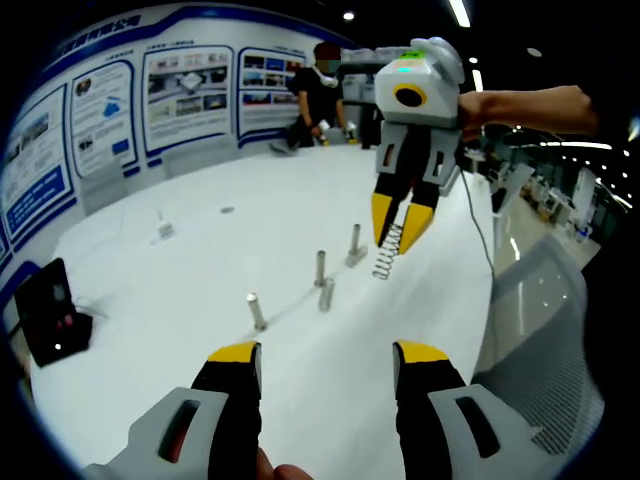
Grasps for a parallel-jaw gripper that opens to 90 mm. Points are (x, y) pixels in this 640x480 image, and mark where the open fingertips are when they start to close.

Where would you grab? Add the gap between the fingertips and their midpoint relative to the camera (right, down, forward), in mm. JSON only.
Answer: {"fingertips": [[302, 271], [336, 276]], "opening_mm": 48, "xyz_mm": [-5, 40, 290]}

